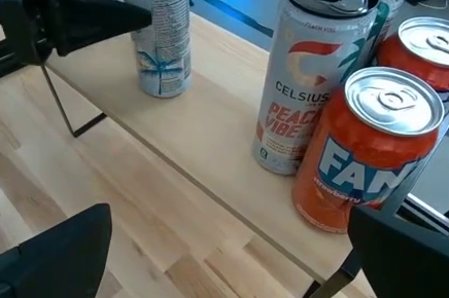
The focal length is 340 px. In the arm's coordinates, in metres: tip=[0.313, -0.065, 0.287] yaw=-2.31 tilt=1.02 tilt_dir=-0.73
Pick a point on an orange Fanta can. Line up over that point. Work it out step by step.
Orange Fanta can: pixel (371, 146)
Spot straight below the gripper: below the picture
Gap right in the picture ~ 0.077 m
Gap up in the picture ~ 0.065 m
Picture right, in the arm's axes = (cos(yaw), sin(yaw)) = (cos(-2.31), sin(-2.31)) = (-0.674, -0.739)
Picture up, in the arm's axes = (-sin(yaw), cos(yaw)) = (0.739, -0.674)
Move = gap right * picture right + gap up * picture up = 0.077 * (-0.674, -0.739) + 0.065 * (0.739, -0.674) = (-0.004, -0.101) m
New position = tip + move = (0.313, -0.065) + (-0.004, -0.101) = (0.309, -0.166) m
Length of the move = sqrt((-0.004)**2 + (-0.101)**2) = 0.101 m
Lined up already (within 0.02 m)? 0.101 >= 0.02, so no
